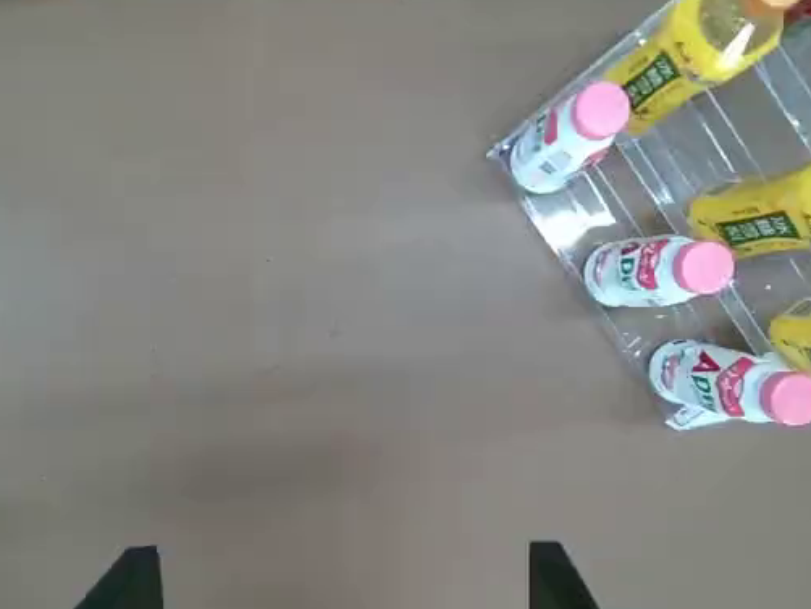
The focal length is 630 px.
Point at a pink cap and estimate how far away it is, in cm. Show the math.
Pixel: (600, 107)
Edge pixels: (600, 81), (600, 139)
Size in pixels = 139 - 81 = 58 px
Physical size ≈ 4.1 cm
Depth = focal length · physical size / size in pixels = 630 · 4.1 / 58 = 44.5 cm
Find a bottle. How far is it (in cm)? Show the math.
Pixel: (671, 268)
Edge pixels: (659, 236), (659, 306)
Size in pixels = 306 - 236 = 70 px
Physical size ≈ 5.7 cm
Depth = focal length · physical size / size in pixels = 630 · 5.7 / 70 = 51.3 cm
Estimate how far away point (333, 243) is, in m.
0.658
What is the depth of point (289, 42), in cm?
64.6
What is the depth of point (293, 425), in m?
0.669
